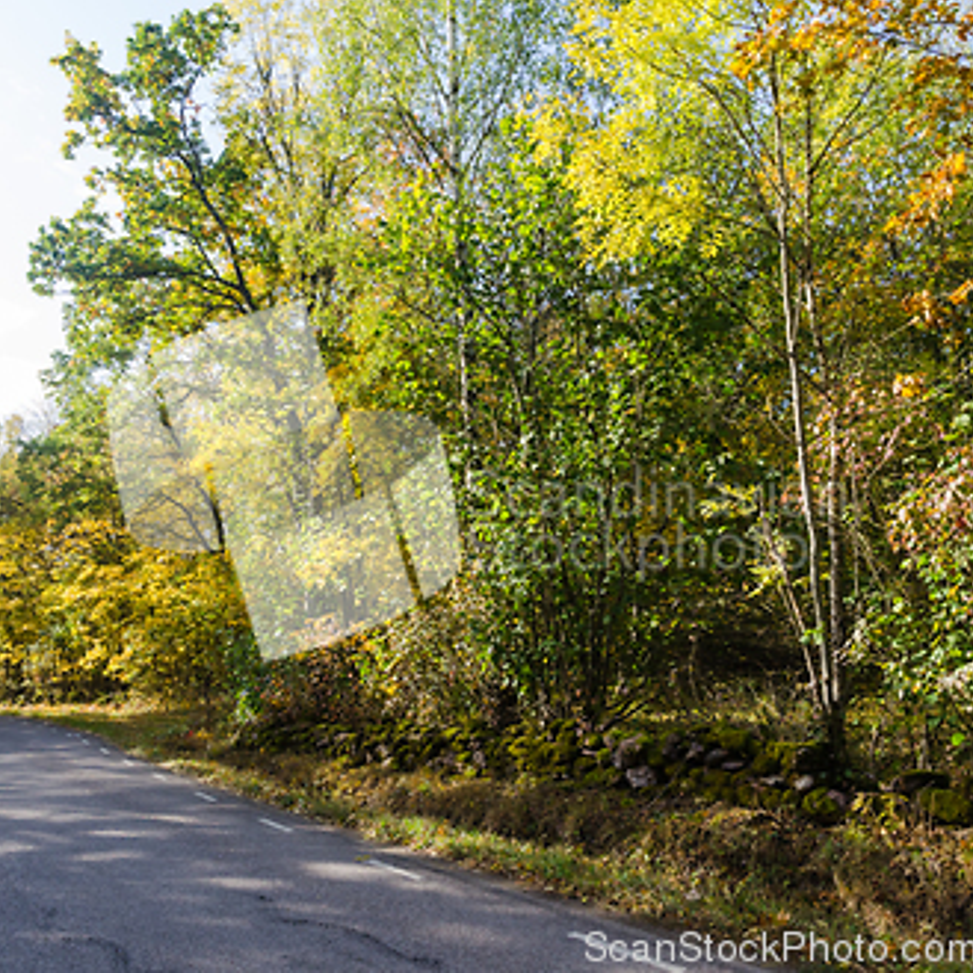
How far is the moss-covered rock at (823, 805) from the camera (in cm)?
607.8
